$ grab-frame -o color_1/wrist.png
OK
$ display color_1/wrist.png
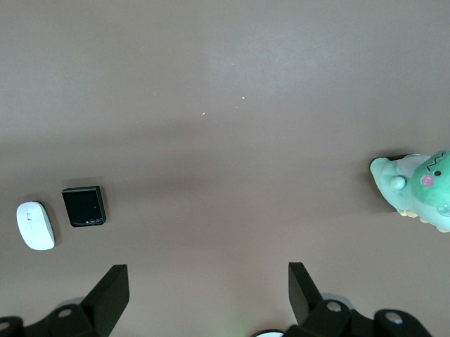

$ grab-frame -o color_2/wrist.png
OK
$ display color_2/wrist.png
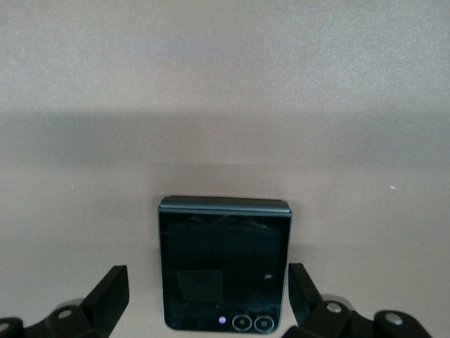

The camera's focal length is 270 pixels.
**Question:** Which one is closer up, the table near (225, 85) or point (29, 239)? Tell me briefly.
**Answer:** That would be the table near (225, 85).

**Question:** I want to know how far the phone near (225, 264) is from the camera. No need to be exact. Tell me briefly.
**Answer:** Maybe 148 millimetres.

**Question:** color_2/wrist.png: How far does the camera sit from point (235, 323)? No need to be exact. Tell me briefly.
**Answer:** Its depth is about 159 millimetres.

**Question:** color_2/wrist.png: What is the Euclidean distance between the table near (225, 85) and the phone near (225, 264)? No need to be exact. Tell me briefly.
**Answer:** Just about 96 millimetres.

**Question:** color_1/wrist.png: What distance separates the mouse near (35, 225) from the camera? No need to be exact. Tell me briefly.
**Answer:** About 551 millimetres.

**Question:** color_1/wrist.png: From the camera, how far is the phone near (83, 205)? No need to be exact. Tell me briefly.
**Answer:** It's about 550 millimetres away.

